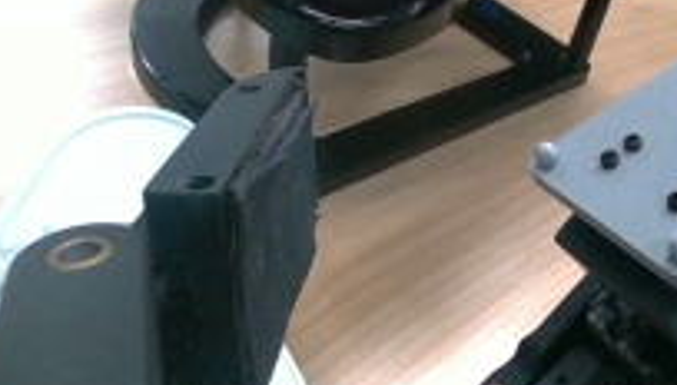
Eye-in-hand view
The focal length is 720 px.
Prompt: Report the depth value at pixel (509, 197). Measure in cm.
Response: 38.0 centimeters

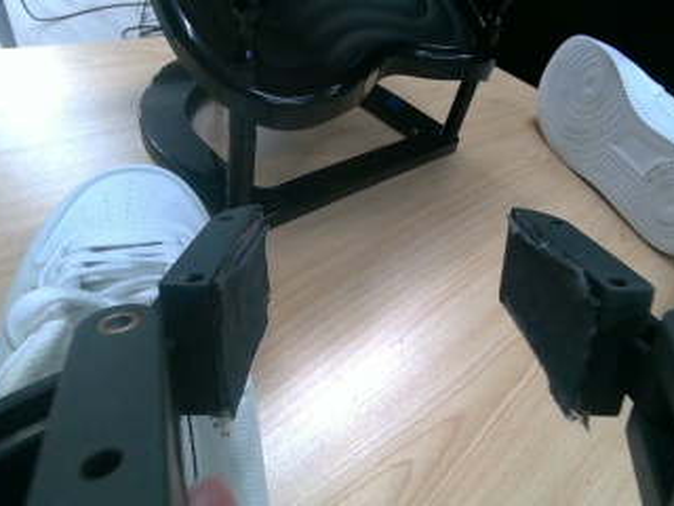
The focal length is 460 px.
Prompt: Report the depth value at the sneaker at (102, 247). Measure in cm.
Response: 19.7 centimeters

